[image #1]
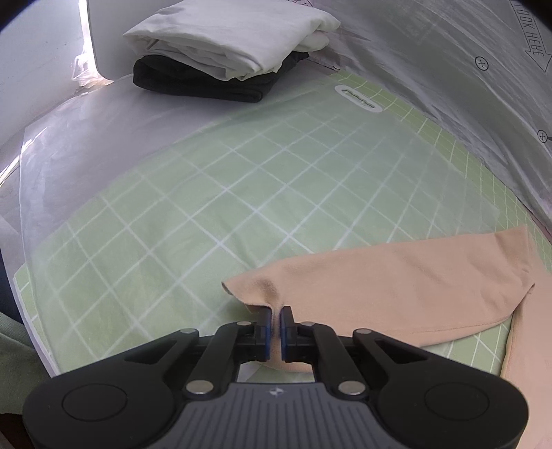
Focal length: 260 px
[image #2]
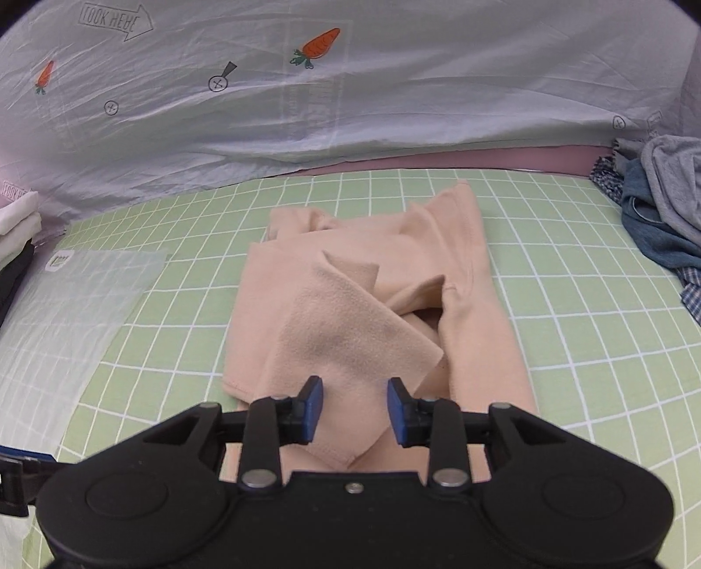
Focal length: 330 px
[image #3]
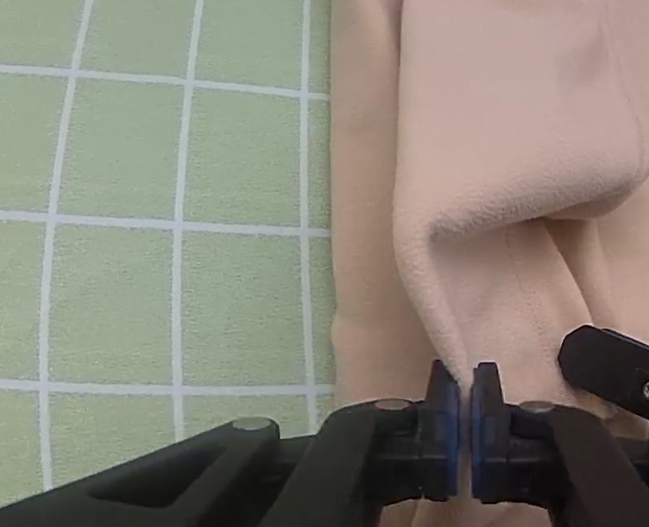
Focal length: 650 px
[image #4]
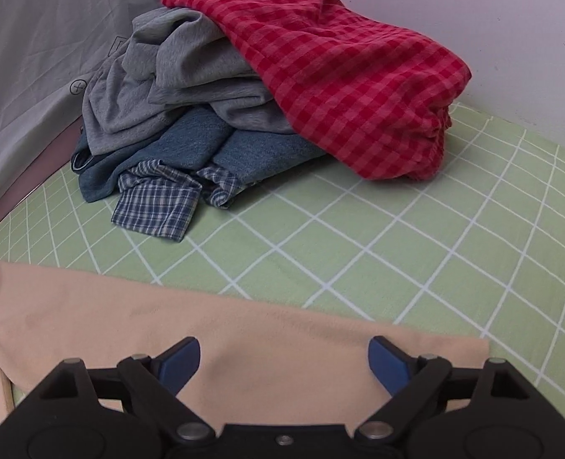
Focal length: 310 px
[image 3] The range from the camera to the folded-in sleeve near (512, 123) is 7 inches.
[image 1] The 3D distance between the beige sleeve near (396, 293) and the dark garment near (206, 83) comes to 14 inches.
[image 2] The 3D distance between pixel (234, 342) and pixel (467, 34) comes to 17 inches.
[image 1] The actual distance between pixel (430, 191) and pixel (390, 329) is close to 9 inches.
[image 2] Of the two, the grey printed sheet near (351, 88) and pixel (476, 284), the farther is the grey printed sheet near (351, 88).
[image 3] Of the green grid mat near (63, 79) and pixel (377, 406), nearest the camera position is pixel (377, 406).
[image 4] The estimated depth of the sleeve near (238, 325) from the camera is 7 inches.
